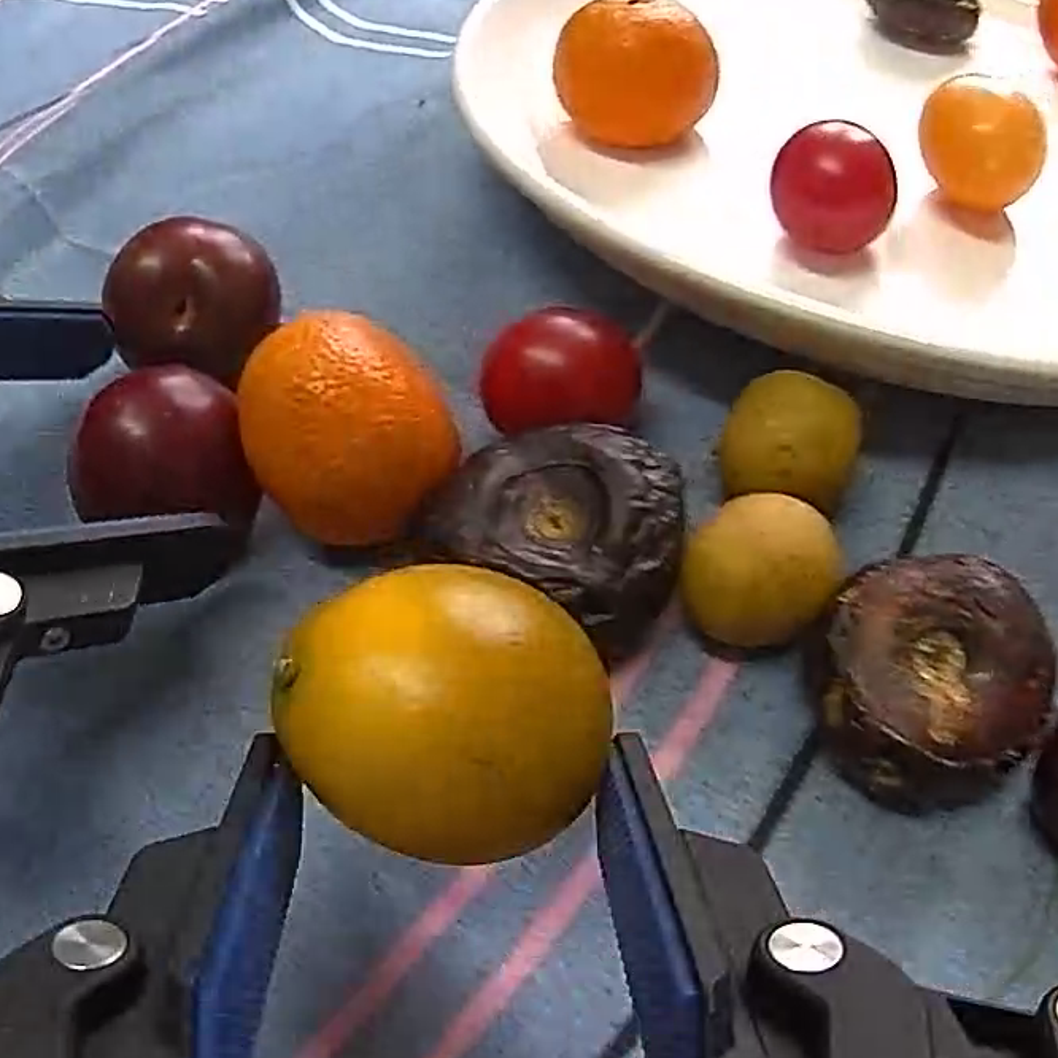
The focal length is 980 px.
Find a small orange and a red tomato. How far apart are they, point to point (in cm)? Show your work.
Small orange: at (634, 59), depth ≈ 22.4 cm
Red tomato: at (564, 361), depth ≈ 17.8 cm
Gap across the image ≈ 9.0 cm
Depth gap = 22.4 - 17.8 = 4.6 cm
Straight-line distance = √(gap across the image² + depth gap²) = √(9.0² + 4.6²) = 10.1 cm
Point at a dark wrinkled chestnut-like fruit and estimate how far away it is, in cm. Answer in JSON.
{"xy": [934, 655], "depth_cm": 13.5}
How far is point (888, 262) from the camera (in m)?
0.208
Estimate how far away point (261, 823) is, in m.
0.100
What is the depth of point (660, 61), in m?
0.223
